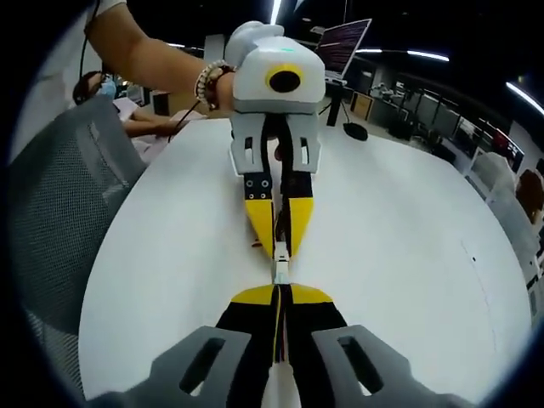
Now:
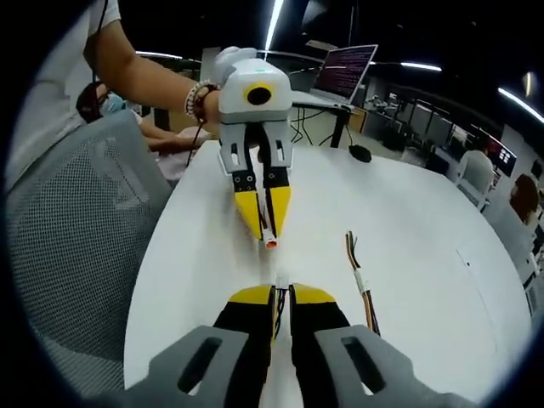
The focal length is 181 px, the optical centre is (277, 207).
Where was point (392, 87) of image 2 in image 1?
[399, 75]
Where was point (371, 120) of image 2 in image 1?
[376, 107]
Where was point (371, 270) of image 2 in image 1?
[350, 257]
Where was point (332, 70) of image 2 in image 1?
[327, 48]
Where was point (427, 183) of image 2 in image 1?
[430, 167]
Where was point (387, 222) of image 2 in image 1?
[378, 201]
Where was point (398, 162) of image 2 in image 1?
[399, 144]
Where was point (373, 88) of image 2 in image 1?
[380, 76]
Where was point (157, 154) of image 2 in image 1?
[152, 137]
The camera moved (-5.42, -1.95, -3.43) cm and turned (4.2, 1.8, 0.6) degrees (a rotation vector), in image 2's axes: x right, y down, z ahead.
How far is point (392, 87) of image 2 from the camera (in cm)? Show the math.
Same point in image 1: (399, 75)
Lens distortion: too large to triangulate
Estimated depth ≈ 346.7 cm
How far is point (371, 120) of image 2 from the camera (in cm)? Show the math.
Same point in image 1: (376, 107)
Lens distortion: too large to triangulate
Estimated depth ≈ 370.2 cm
